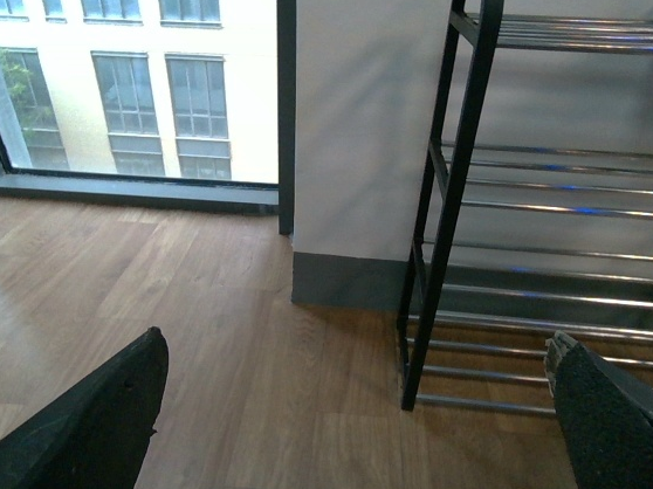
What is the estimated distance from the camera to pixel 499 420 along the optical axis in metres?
0.685

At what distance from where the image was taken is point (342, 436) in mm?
657

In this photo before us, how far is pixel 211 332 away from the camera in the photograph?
81.4cm

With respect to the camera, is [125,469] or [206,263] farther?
[206,263]

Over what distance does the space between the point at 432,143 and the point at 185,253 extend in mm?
632

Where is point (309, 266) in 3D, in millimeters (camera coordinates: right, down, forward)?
(-30, 38, 819)

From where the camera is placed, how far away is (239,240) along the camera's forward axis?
1.082 meters

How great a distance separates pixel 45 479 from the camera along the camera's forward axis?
0.060 meters

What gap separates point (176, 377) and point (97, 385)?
0.703 m

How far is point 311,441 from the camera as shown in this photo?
0.649 m

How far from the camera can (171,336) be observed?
31.71 inches

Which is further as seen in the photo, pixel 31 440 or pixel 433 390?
pixel 433 390

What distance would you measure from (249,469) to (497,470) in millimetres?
328

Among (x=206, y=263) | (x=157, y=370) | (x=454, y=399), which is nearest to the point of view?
(x=157, y=370)

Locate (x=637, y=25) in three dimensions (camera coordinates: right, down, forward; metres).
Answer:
(0.320, -0.226, 0.489)

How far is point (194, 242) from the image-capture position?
107.1cm

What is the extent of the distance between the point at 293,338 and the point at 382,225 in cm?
25.1

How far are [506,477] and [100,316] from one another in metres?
0.720

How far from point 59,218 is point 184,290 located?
49.4 cm

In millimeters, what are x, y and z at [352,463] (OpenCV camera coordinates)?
(35, 295, 626)

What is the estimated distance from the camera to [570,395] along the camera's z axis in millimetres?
90

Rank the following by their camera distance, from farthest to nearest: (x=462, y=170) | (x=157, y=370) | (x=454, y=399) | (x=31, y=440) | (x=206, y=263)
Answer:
(x=206, y=263) > (x=454, y=399) > (x=462, y=170) > (x=157, y=370) > (x=31, y=440)

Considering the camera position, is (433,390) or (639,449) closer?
(639,449)
